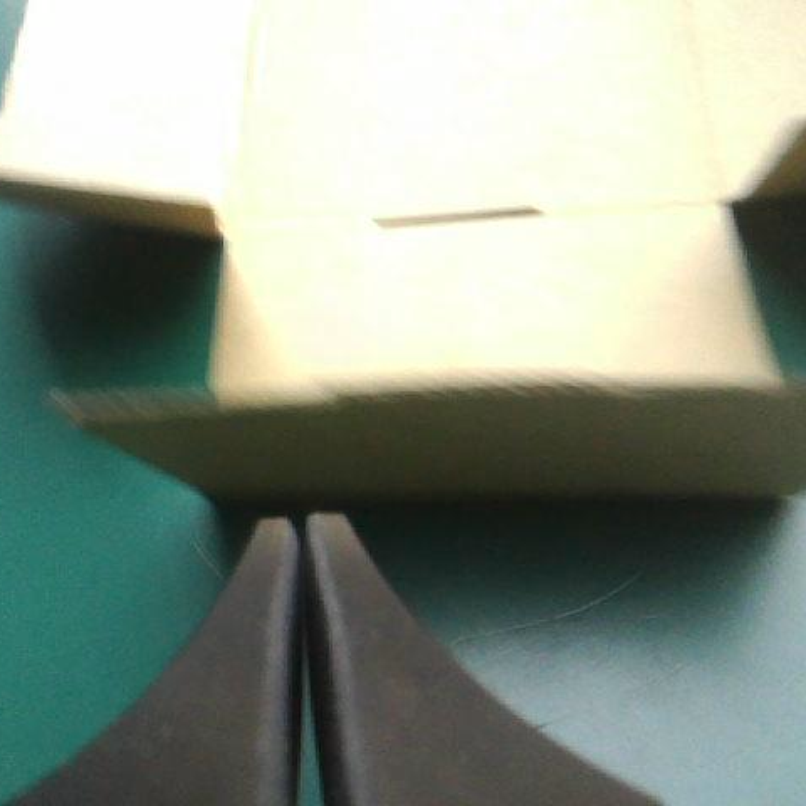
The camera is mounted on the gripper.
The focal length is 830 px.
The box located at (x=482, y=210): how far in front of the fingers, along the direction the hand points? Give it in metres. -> approx. 0.203 m
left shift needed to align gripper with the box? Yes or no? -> no
